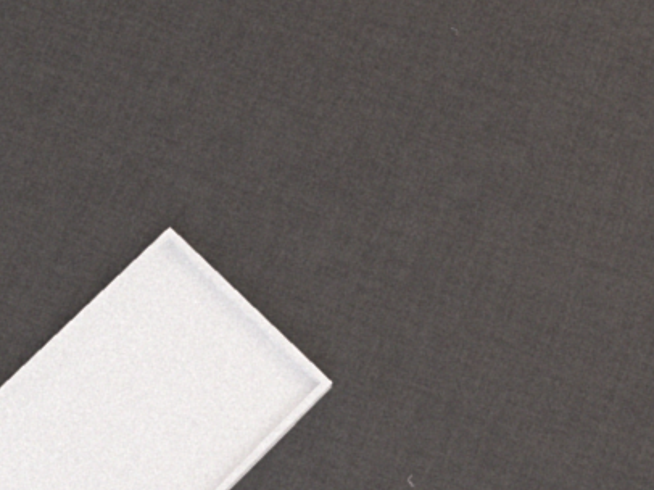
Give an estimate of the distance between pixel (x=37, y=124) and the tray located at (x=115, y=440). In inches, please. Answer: Approx. 8.8 inches
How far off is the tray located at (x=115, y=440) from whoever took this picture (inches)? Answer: Approx. 38.5 inches
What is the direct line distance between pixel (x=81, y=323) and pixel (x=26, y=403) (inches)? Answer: Approx. 2.4 inches
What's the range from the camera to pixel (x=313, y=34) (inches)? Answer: Approx. 41.9 inches
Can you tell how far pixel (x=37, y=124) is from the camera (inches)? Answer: Approx. 41.0 inches
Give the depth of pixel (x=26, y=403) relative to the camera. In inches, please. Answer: Approx. 38.7 inches
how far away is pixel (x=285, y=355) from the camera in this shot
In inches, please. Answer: Approx. 39.2 inches
